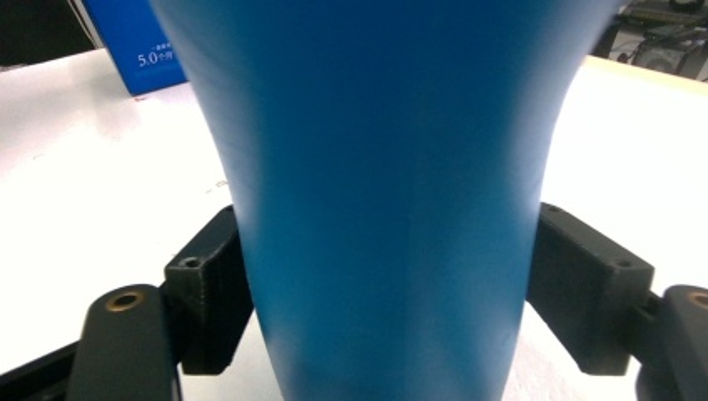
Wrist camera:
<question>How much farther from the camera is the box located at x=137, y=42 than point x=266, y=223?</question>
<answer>Around 0.266 meters deeper.</answer>
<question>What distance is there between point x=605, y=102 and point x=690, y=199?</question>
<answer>0.119 meters</answer>
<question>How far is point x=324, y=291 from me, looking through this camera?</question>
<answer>0.068 meters.</answer>
